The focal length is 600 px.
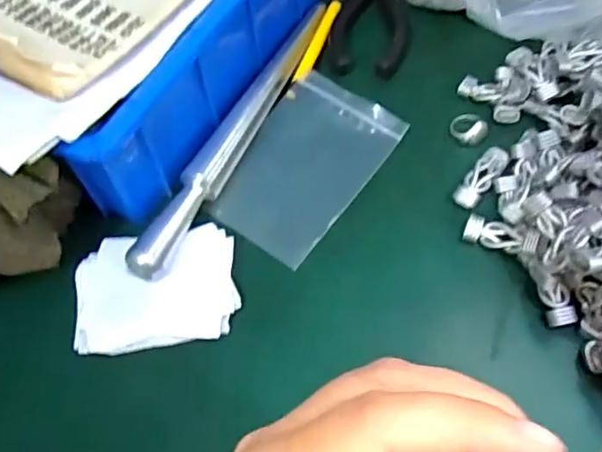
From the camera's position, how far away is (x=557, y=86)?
367 mm

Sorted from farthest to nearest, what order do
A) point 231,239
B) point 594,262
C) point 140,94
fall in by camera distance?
point 231,239
point 140,94
point 594,262

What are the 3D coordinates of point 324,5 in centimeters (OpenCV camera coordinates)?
(1.7, -15.8, 42.9)

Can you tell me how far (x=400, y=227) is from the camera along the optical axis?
0.34 metres

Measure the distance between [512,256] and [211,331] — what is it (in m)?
0.17

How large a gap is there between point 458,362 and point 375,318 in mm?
47

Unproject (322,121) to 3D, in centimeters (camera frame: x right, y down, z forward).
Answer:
(1.4, -6.7, 38.4)

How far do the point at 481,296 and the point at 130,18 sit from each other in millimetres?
232

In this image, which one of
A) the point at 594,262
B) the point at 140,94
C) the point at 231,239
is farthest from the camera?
the point at 231,239

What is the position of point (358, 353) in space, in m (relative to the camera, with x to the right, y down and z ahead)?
(0.030, 0.066, 0.309)

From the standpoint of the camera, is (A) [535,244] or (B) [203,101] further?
(B) [203,101]

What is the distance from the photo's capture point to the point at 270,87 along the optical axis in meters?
0.38

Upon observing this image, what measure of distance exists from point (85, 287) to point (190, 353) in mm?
68

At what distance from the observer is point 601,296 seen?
285mm

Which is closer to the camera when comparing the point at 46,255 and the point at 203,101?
the point at 46,255

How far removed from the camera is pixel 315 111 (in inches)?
15.22

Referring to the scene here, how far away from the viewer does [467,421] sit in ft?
0.45

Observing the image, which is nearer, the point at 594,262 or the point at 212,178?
the point at 594,262

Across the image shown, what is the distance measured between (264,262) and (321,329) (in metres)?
0.05

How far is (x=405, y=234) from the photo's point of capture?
340 mm

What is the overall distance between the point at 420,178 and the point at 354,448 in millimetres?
241

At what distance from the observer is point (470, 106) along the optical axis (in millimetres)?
382

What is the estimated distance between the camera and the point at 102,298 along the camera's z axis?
31.8 centimetres
